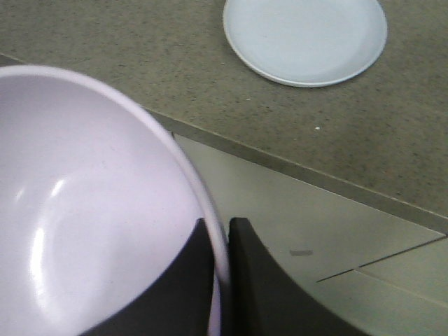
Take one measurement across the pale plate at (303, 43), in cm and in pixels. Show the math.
Physical size ≈ 20.9 cm
Opposite edges: (229, 43), (386, 43)
Apparent size = 386 - 229 = 157 px
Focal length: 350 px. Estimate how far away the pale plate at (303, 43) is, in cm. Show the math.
Depth = focal length * physical size / apparent size = 350 * 20.9 / 157 = 46.6 cm
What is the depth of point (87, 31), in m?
0.491
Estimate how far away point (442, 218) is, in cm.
36.5
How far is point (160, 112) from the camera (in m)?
0.435
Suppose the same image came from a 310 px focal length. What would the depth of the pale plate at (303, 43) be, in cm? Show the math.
Depth = focal length * physical size / apparent size = 310 * 20.9 / 157 = 41.3 cm
